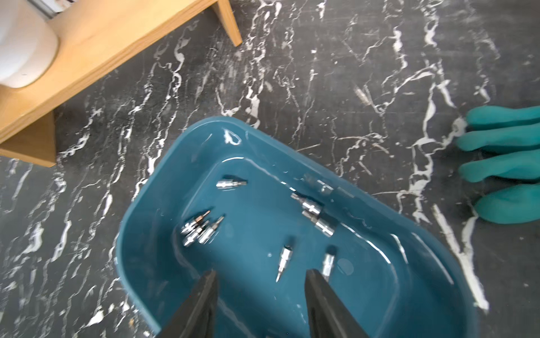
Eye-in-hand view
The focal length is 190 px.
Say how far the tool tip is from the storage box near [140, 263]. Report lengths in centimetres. 14.3
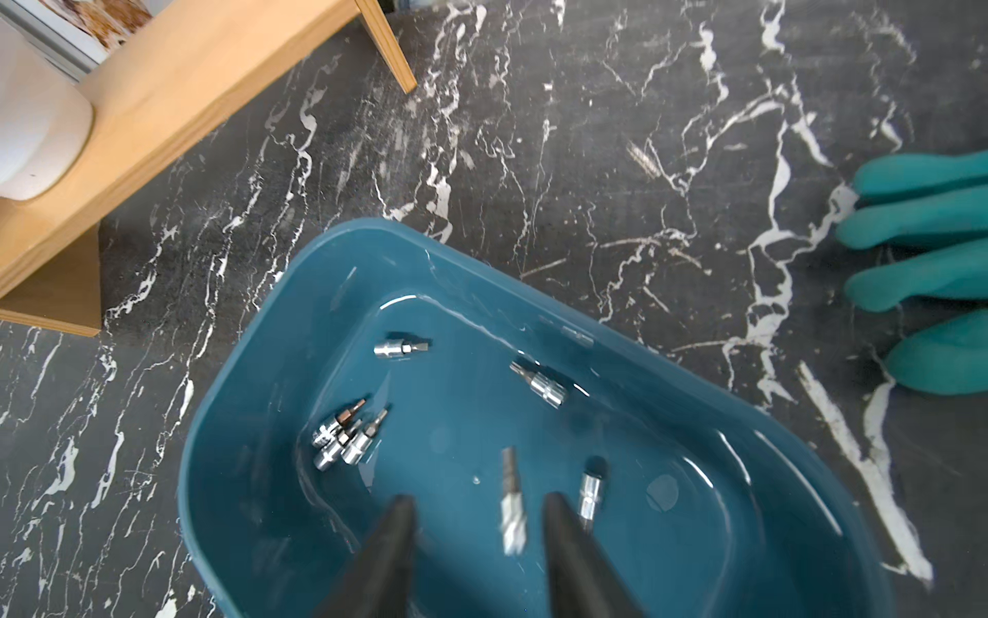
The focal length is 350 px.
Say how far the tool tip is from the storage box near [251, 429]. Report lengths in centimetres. 15.8
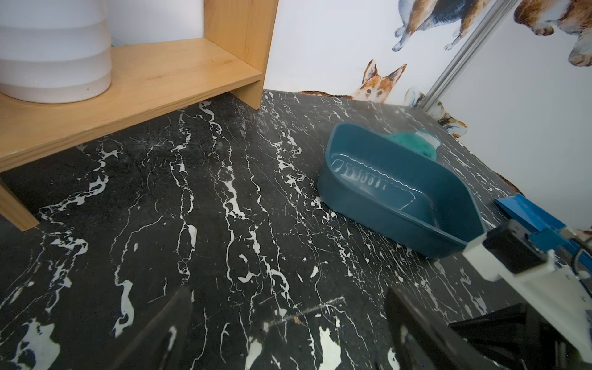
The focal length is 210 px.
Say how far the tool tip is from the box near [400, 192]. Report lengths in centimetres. 36.2
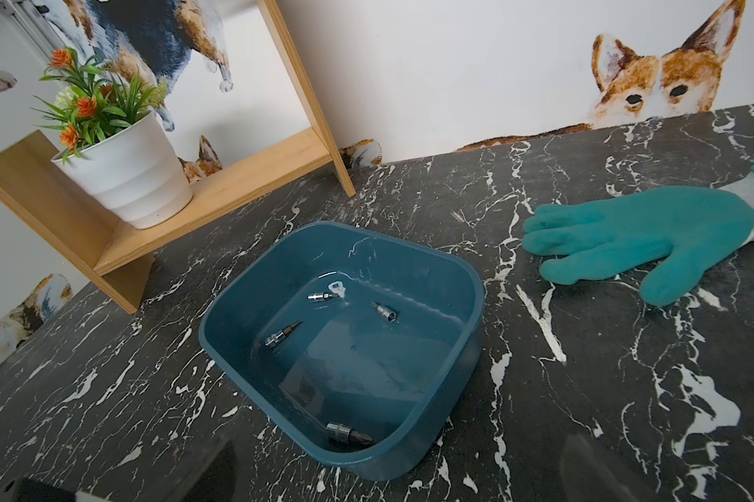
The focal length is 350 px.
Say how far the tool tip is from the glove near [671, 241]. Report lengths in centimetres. 29.9
